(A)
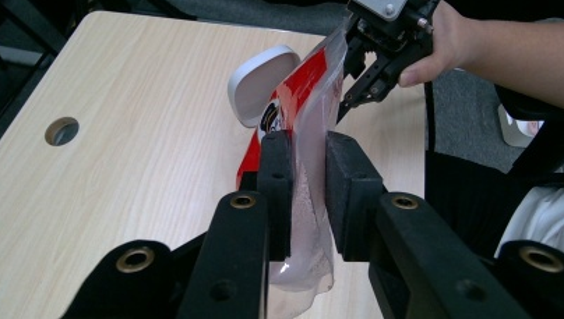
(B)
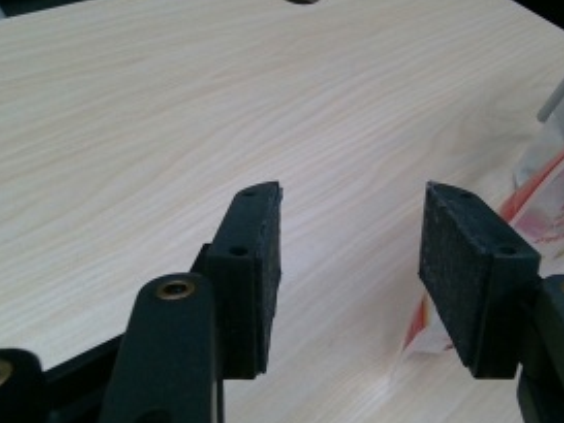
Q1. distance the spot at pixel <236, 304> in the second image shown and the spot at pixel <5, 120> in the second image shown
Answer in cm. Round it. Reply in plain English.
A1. Straight-line distance, the spot at pixel <236, 304> in the second image shown to the spot at pixel <5, 120> in the second image shown: 35 centimetres.

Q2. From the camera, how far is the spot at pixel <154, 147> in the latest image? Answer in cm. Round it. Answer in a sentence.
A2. The spot at pixel <154, 147> in the latest image lies at roughly 35 centimetres from the camera.

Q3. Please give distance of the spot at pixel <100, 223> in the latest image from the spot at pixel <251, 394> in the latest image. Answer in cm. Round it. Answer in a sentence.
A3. The vector from the spot at pixel <100, 223> in the latest image to the spot at pixel <251, 394> in the latest image has a length of 15 centimetres.

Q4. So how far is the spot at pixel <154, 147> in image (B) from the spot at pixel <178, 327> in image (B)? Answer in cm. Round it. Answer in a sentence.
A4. The straight-line distance between the spot at pixel <154, 147> in image (B) and the spot at pixel <178, 327> in image (B) is 30 centimetres.

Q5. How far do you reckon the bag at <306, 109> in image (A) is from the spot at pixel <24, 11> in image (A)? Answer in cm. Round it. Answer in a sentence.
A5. Taking depth into account, the bag at <306, 109> in image (A) and the spot at pixel <24, 11> in image (A) are 180 centimetres apart.

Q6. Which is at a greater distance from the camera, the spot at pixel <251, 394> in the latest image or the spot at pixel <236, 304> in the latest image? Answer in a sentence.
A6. Between the spot at pixel <251, 394> in the latest image and the spot at pixel <236, 304> in the latest image, the more distant from the lens is the spot at pixel <251, 394> in the latest image.

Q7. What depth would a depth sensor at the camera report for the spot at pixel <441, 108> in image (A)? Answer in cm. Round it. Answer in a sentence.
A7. Relative to the camera, the spot at pixel <441, 108> in image (A) sits at a depth of 111 centimetres.

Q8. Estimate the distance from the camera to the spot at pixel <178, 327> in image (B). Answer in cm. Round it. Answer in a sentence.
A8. Looking through the camera, the spot at pixel <178, 327> in image (B) is about 7 centimetres away.

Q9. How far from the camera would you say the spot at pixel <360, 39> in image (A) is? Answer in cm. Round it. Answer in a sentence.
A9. Looking through the camera, the spot at pixel <360, 39> in image (A) is about 26 centimetres away.

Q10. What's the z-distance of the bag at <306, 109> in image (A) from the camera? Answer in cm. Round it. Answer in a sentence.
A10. The bag at <306, 109> in image (A) lies at roughly 11 centimetres from the camera.

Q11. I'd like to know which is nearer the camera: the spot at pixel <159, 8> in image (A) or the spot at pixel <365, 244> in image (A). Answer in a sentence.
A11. When the spot at pixel <159, 8> in image (A) and the spot at pixel <365, 244> in image (A) are compared by distance to the camera, the closer is the spot at pixel <365, 244> in image (A).

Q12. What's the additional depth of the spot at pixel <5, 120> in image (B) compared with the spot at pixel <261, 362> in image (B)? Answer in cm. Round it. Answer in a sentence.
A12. Subtracting the depth of the spot at pixel <261, 362> in image (B) from that of the spot at pixel <5, 120> in image (B) gives 27 centimetres.

